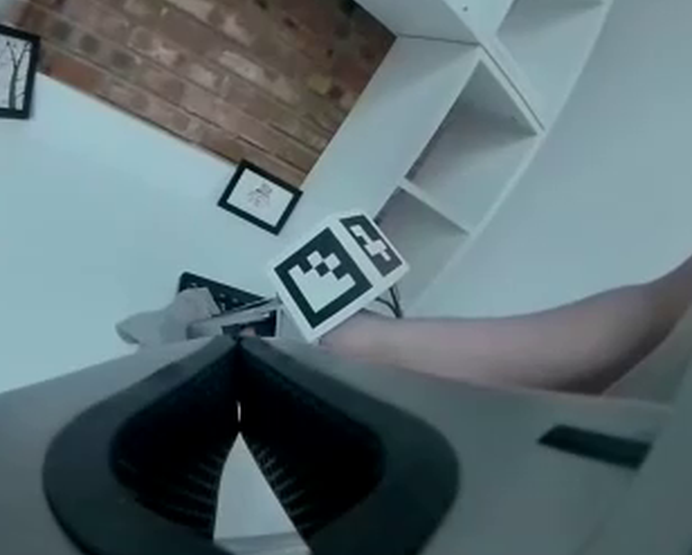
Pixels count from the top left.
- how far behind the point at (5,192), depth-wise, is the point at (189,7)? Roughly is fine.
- 199 mm
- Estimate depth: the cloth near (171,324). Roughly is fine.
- 293 mm
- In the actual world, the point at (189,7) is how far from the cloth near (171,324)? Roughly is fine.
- 592 mm
